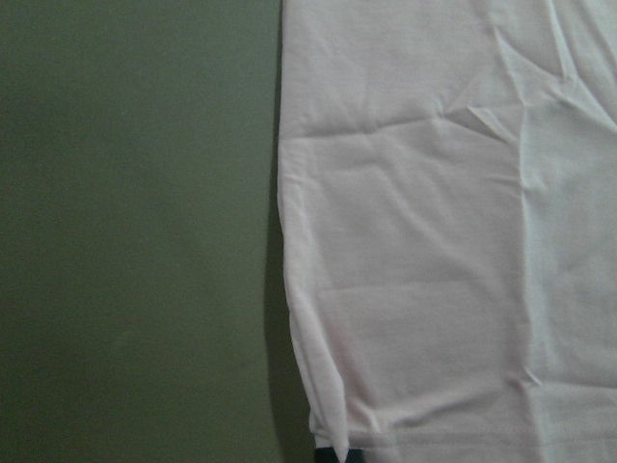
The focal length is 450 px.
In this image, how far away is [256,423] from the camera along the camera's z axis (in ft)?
0.523

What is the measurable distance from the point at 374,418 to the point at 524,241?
0.096m

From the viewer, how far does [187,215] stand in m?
0.162

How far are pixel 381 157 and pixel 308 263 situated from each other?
0.052 metres

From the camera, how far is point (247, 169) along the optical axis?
0.551 feet

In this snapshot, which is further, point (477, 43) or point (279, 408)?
point (477, 43)

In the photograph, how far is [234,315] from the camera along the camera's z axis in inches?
6.36

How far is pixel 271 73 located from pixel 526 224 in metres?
0.123

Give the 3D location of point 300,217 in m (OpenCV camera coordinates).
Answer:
(-0.003, -0.006, 0.170)

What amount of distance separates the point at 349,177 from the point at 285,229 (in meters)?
0.032

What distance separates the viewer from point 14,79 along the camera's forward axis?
0.154 m

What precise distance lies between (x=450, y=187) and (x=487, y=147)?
0.084ft

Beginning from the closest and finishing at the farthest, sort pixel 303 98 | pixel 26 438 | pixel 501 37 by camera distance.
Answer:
pixel 26 438
pixel 303 98
pixel 501 37

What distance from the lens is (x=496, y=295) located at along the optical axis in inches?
7.24

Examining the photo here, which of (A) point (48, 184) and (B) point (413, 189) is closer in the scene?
(A) point (48, 184)

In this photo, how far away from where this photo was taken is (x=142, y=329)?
0.155 m

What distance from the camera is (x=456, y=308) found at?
17.9 centimetres

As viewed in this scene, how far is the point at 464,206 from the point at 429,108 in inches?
1.70

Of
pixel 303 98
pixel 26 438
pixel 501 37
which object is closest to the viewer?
pixel 26 438

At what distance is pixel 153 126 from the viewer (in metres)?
0.162

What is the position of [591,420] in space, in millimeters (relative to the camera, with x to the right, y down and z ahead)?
(119, 78, 187)

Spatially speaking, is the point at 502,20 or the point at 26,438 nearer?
the point at 26,438

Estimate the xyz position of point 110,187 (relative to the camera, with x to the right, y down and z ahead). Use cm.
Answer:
(-7.0, -1.6, 15.7)
